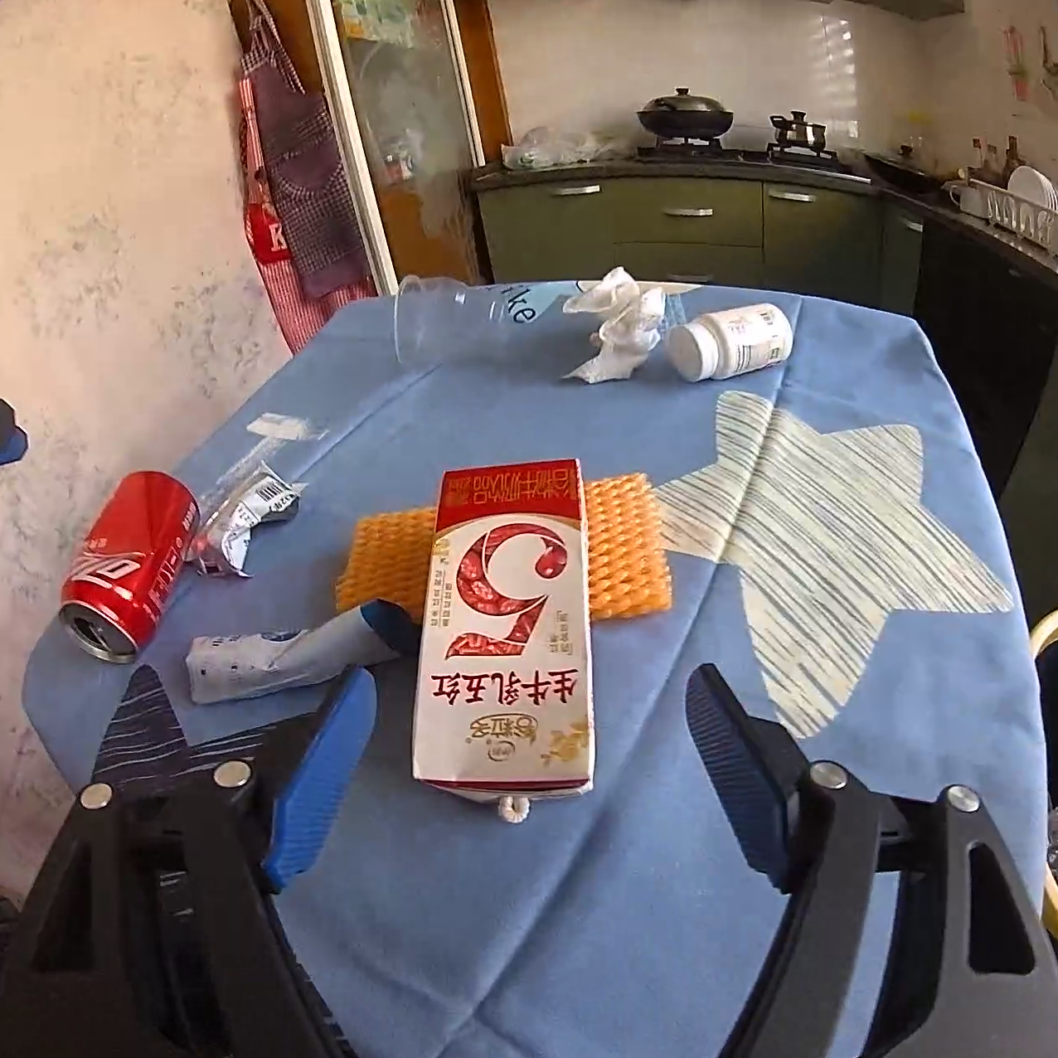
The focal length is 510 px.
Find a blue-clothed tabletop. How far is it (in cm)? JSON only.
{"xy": [851, 746], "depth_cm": 14.5}
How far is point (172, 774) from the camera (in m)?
0.172
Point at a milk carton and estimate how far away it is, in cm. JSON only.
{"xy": [505, 638], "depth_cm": 15.2}
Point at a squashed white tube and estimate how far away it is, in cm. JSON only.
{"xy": [269, 663], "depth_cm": 18.5}
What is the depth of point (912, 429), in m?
0.260
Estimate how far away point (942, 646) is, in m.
0.160
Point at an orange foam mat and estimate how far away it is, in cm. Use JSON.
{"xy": [618, 540], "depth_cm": 20.5}
